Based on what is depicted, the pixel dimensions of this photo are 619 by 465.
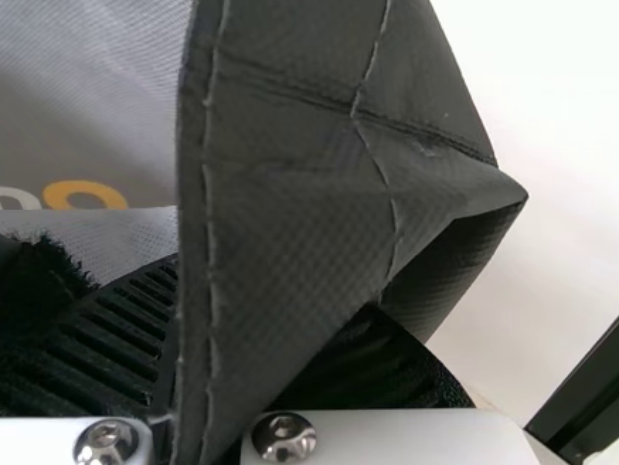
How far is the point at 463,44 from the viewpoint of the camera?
282 millimetres

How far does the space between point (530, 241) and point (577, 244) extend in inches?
1.00

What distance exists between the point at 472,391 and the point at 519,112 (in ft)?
0.73

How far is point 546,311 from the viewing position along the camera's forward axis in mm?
334

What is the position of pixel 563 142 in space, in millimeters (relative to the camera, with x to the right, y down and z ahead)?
(121, -43, 274)

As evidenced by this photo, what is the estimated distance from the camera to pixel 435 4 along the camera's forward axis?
0.28 metres

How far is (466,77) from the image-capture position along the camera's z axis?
0.947ft

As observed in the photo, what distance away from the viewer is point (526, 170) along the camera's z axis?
0.29 m

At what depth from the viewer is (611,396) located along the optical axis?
0.33 metres

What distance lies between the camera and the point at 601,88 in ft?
0.82

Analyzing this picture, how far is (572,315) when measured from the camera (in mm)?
323

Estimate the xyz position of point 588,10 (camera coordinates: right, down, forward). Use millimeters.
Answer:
(115, -91, 236)

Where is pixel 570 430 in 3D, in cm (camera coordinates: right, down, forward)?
(16.8, 12.8, 37.1)

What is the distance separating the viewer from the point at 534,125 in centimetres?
27.9

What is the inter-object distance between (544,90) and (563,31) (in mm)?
28

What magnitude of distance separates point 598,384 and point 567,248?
0.09 metres
